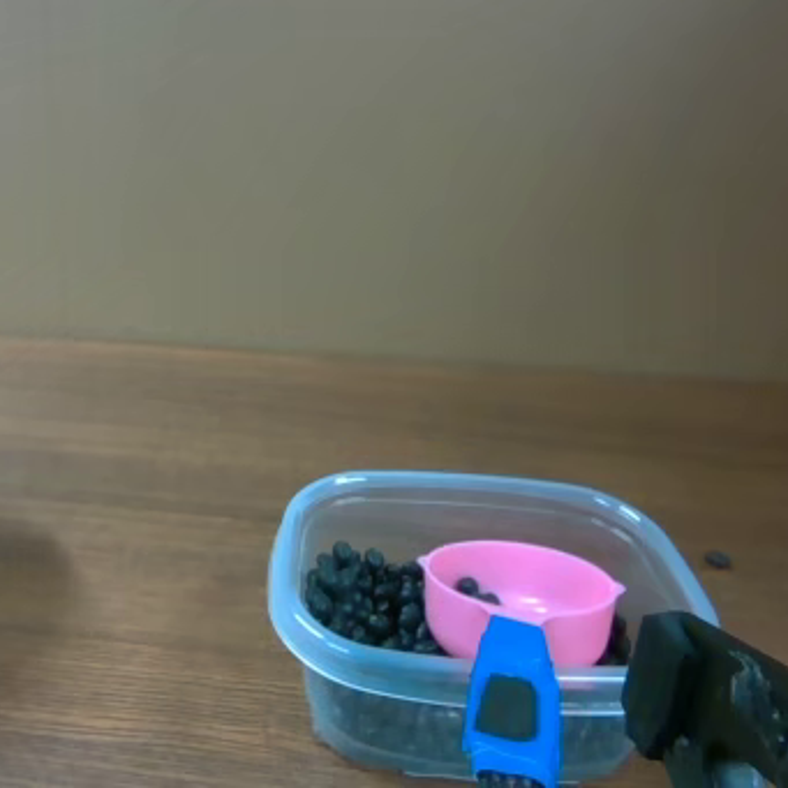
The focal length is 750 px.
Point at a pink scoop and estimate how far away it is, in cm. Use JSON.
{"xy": [555, 590], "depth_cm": 31.9}
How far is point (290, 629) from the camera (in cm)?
25.9
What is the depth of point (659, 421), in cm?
55.4
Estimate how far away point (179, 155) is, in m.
0.583
